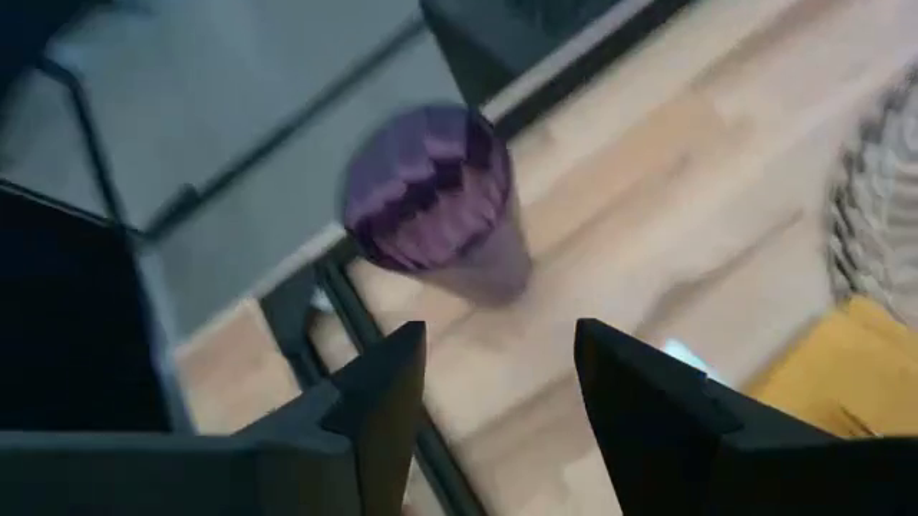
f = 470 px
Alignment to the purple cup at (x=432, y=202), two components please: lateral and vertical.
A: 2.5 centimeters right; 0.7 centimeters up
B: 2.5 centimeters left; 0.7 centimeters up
B
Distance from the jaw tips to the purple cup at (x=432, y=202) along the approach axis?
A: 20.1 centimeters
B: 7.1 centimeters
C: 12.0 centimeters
C
